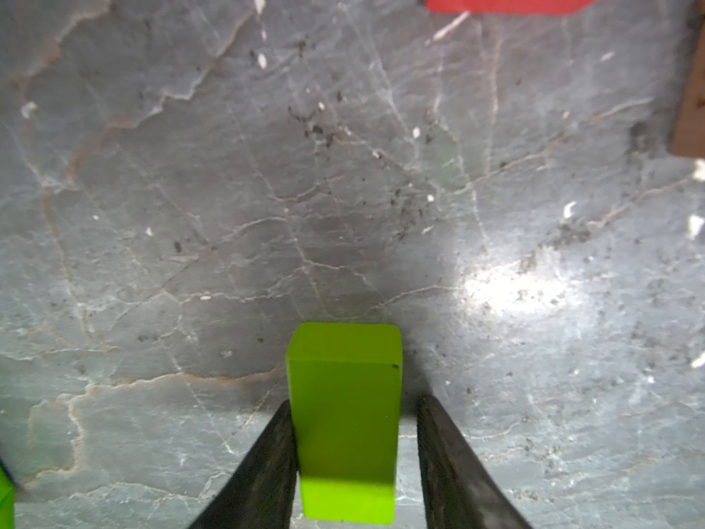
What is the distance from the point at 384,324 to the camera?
0.086 meters

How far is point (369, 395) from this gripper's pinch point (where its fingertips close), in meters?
0.022

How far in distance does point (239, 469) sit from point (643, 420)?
117 millimetres

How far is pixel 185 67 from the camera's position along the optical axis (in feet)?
0.215

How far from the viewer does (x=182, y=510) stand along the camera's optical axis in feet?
0.423

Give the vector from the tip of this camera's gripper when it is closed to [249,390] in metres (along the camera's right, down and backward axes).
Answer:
(-0.035, -0.008, -0.004)

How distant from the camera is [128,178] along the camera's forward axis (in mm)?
77

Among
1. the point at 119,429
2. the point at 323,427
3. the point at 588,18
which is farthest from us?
the point at 119,429

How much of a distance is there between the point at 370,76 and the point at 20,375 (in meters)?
0.147

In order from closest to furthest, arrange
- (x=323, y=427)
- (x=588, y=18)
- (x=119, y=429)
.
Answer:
(x=588, y=18)
(x=323, y=427)
(x=119, y=429)

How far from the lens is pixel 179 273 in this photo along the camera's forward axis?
0.086 metres

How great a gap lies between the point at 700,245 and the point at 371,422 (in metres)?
0.092

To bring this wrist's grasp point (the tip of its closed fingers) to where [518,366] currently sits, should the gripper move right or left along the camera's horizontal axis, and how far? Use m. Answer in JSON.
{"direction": "right", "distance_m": 0.048}

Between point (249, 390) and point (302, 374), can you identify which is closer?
point (302, 374)

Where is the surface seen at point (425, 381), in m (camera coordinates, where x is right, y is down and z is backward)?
(0.023, 0.034, -0.093)

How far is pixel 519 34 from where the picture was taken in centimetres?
5.8

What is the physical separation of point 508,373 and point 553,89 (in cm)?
7.1

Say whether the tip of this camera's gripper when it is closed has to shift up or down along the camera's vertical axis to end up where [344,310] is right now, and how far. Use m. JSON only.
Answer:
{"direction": "up", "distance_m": 0.034}

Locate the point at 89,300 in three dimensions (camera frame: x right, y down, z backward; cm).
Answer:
(-8.0, 1.0, -9.2)

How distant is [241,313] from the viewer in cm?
8.9

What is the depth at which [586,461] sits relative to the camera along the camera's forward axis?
0.100 metres

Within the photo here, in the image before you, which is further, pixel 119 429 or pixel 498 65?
pixel 119 429

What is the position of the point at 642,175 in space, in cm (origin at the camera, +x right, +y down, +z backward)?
(6.7, -1.9, -6.6)

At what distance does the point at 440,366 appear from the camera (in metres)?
0.090

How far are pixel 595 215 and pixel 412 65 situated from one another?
0.055m

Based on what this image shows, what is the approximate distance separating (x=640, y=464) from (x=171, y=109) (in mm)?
171
